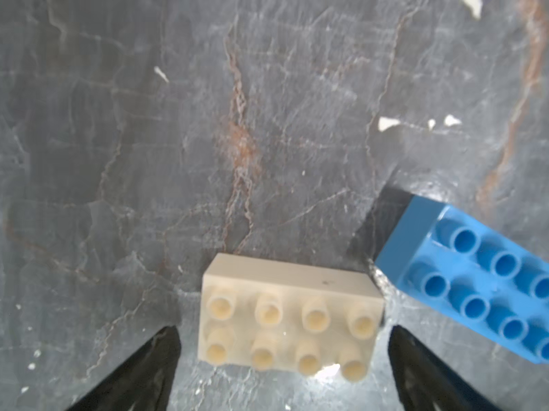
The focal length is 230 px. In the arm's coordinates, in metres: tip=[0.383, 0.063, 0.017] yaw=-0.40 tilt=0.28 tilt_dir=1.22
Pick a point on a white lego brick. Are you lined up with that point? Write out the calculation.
White lego brick: pixel (291, 313)
Where the gripper would land: (288, 337)
Offset right in the image ≈ 0.001 m
Offset up in the image ≈ 0.019 m
Image right, in the arm's axes = (cos(yaw), sin(yaw)) = (cos(-0.40), sin(-0.40)) = (0.921, -0.389)
Image up, in the arm's axes = (-sin(yaw), cos(yaw)) = (0.389, 0.921)
Move = offset right × image right + offset up × image up = 0.001 × (0.921, -0.389) + 0.019 × (0.389, 0.921) = (0.008, 0.017) m
Goal = tip + move = (0.383, 0.063) + (0.008, 0.017) = (0.391, 0.080) m
Length of the move = √(0.008² + 0.017²) = 0.019 m
Lined up (within 0.02 m)? 0.019 < 0.02, so yes
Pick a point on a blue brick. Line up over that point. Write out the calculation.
Blue brick: pixel (487, 281)
Where the gripper would land: (288, 337)
Offset right in the image ≈ 0.065 m
Offset up in the image ≈ 0.031 m
Image right, in the arm's axes = (cos(yaw), sin(yaw)) = (cos(-0.40), sin(-0.40)) = (0.921, -0.389)
Image up, in the arm's axes = (-sin(yaw), cos(yaw)) = (0.389, 0.921)
Move = offset right × image right + offset up × image up = 0.065 × (0.921, -0.389) + 0.031 × (0.389, 0.921) = (0.072, 0.003) m
Goal = tip + move = (0.383, 0.063) + (0.072, 0.003) = (0.455, 0.066) m
Length of the move = √(0.072² + 0.003²) = 0.072 m
Lined up before moving (within 0.02 m)? 0.072 ≥ 0.02, so no
